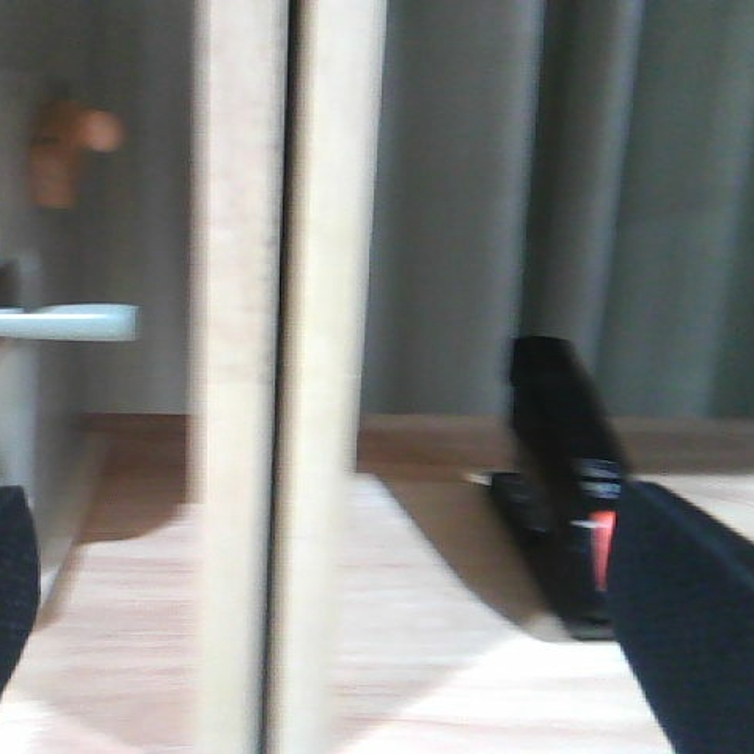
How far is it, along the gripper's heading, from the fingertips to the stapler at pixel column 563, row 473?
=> roughly 18.4 centimetres
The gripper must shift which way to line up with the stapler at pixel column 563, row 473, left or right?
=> right
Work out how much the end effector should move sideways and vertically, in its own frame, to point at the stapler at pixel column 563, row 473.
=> right 10.4 centimetres, down 10.1 centimetres
